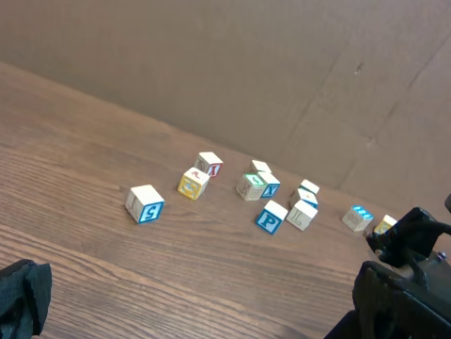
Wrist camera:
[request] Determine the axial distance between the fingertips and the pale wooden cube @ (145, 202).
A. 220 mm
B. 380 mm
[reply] A
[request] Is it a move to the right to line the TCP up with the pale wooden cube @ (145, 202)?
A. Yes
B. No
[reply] B
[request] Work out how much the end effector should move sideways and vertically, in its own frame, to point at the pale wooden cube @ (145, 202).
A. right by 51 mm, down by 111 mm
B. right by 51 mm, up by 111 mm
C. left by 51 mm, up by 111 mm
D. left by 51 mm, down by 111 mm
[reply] D
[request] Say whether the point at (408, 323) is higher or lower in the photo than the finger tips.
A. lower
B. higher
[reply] A
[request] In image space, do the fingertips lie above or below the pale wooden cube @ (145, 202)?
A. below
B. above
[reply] A
